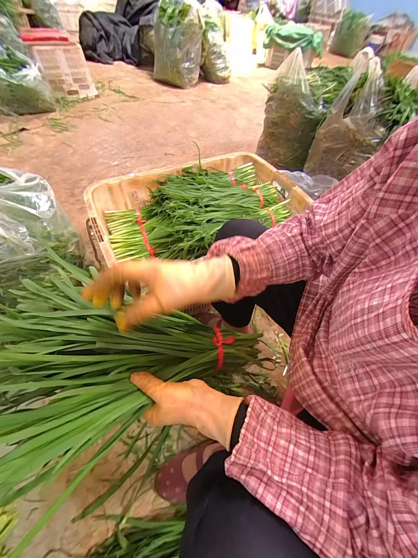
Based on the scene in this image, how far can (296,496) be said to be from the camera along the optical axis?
0.823ft

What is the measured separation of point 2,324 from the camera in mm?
307

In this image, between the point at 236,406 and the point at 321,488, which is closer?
the point at 321,488

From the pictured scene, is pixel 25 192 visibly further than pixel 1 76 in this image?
No

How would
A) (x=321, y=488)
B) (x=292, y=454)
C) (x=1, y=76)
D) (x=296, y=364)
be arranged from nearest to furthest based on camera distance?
(x=321, y=488)
(x=292, y=454)
(x=296, y=364)
(x=1, y=76)

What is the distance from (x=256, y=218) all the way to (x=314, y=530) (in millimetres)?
664

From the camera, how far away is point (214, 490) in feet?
1.060

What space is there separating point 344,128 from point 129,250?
0.943 m

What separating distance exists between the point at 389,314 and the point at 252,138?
191.8 centimetres

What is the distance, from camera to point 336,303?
30.2 centimetres

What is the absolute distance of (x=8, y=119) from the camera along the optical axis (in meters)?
1.634

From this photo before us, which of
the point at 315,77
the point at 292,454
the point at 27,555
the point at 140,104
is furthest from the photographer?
the point at 140,104

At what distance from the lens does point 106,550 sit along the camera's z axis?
50.9cm

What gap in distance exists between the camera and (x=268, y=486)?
26.4cm

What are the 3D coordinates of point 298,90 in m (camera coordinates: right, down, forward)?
(0.417, -0.870, 1.056)

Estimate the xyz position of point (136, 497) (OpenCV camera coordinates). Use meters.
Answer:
(-0.182, 0.550, 0.573)

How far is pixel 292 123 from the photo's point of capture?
111.6 cm

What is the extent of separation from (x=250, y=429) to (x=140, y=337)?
0.669ft

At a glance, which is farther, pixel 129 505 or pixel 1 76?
pixel 1 76

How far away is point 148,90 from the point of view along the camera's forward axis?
2.215 m

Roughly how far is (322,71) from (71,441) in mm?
1609

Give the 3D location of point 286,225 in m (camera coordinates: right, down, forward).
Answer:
(0.131, -0.090, 0.384)

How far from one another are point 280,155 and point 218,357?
4.062 ft
